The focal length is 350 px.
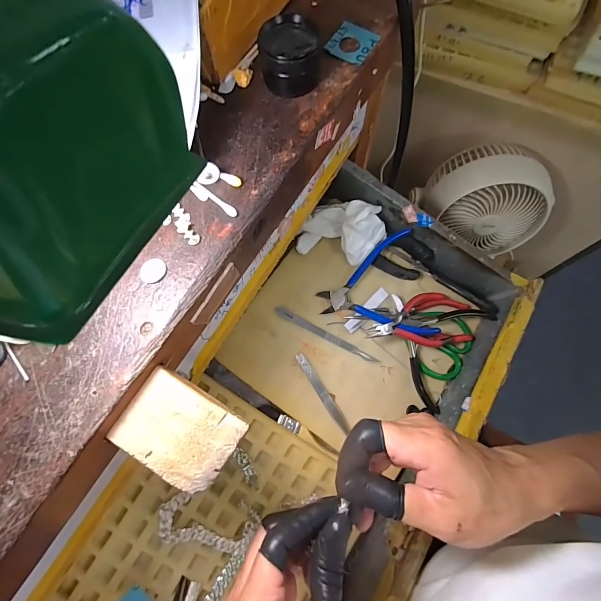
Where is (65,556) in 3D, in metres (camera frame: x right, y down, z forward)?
(-0.173, 0.189, 0.255)

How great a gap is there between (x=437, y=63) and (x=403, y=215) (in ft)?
1.030

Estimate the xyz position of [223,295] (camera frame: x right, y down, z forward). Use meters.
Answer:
(-0.051, -0.003, 0.229)

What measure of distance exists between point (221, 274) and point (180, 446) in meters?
0.100

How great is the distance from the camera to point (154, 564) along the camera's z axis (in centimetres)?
36.6

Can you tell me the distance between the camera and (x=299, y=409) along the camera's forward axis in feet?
1.331

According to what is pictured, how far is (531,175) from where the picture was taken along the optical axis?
54.6cm

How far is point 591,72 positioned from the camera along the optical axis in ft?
1.541

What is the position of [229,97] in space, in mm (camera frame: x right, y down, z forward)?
(-50, -143, 243)

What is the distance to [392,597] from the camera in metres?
0.329

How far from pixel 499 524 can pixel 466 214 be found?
1.632 feet

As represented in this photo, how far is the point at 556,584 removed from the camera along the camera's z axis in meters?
0.230

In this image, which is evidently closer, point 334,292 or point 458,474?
point 458,474

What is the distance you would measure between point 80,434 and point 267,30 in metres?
0.260

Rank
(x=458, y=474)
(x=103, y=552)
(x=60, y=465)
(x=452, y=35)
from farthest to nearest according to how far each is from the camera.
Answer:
(x=452, y=35)
(x=103, y=552)
(x=458, y=474)
(x=60, y=465)

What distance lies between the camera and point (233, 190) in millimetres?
219

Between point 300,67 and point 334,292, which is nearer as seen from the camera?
point 300,67

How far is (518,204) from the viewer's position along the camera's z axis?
0.571 metres

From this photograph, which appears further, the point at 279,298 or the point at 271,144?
the point at 279,298

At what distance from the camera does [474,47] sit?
52.3 cm

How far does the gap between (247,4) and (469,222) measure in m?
0.500

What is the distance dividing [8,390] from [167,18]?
223 millimetres

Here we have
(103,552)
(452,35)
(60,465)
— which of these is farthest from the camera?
(452,35)
